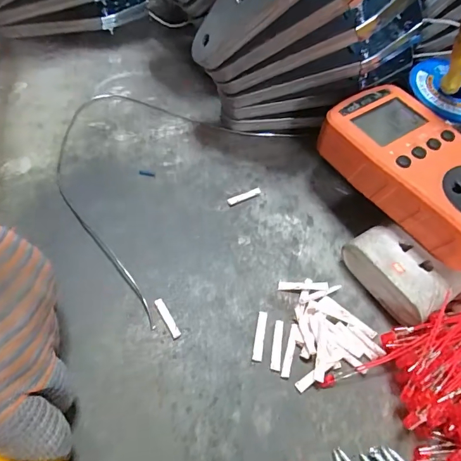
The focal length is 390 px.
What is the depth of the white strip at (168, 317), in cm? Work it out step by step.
Endpoints: (156, 299), (178, 338)
True size ~ 2.6 cm
Size in pixels = sqrt((178 - 156)**2 + (338 - 299)**2) = 45 px
Distance = focal length * true size / size in pixels = 390 * 2.6 / 45 = 22.5 cm
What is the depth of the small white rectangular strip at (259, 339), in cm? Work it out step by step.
Endpoints: (263, 311), (256, 362)
True size ~ 3.0 cm
Size in pixels = sqrt((263 - 256)**2 + (362 - 311)**2) = 51 px
Distance = focal length * true size / size in pixels = 390 * 3.0 / 51 = 22.9 cm
